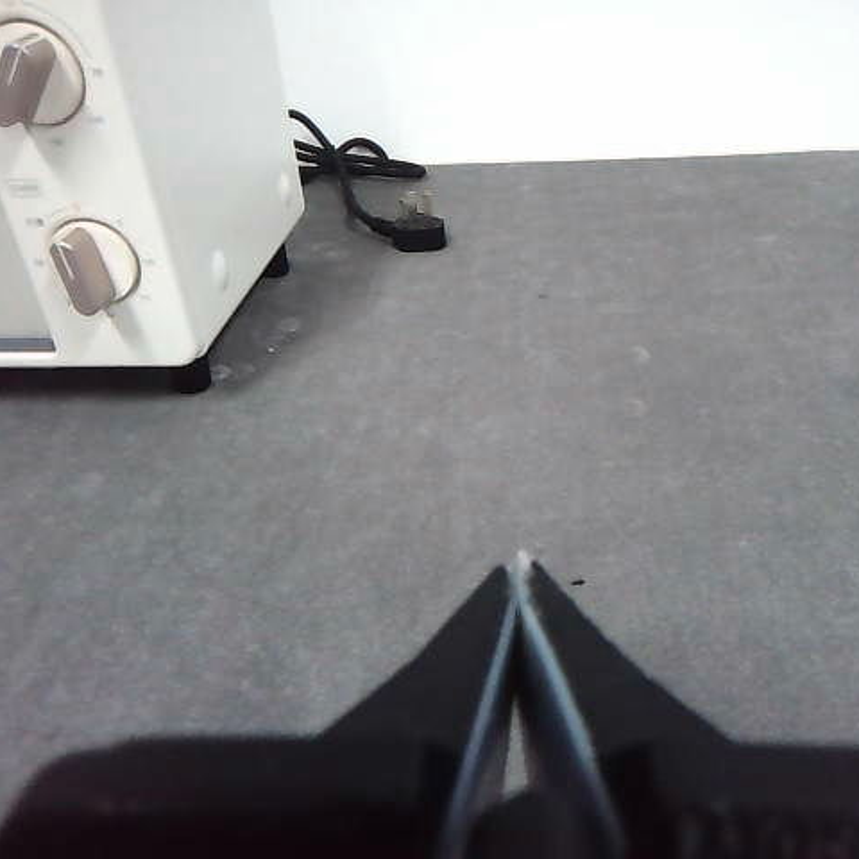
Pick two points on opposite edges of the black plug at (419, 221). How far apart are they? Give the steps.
True span ≈ 3.5 cm
Endpoints: (394, 221), (444, 221)
Span in the image = 444 - 394 = 50 px
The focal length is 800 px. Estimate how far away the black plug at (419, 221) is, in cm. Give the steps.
Depth = focal length × true span / span in the image = 800 × 3.5 / 50 = 56.0 cm
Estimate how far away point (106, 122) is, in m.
0.309
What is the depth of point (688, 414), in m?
0.384
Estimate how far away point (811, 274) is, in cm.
51.9
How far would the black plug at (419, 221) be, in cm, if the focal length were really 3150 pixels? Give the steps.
Depth = focal length × true span / span in the image = 3150 × 3.5 / 50 = 220.5 cm
